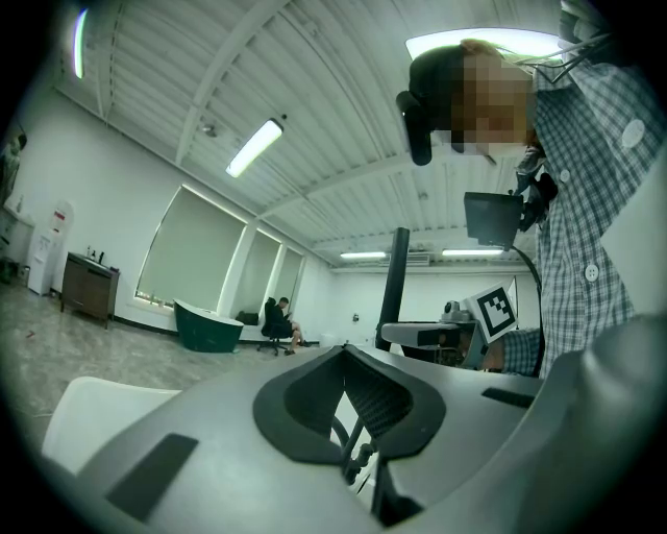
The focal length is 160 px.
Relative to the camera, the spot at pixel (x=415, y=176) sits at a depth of 6.3 ft.
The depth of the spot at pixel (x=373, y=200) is 8.4 ft.
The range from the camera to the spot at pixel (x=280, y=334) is 10.1 ft.
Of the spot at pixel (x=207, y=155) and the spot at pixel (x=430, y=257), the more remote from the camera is the spot at pixel (x=430, y=257).
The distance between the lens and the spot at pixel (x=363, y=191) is 7.9 ft.
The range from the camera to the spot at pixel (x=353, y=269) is 16.1 ft.
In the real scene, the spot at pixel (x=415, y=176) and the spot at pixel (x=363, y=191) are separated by 2.7 ft, point to point.
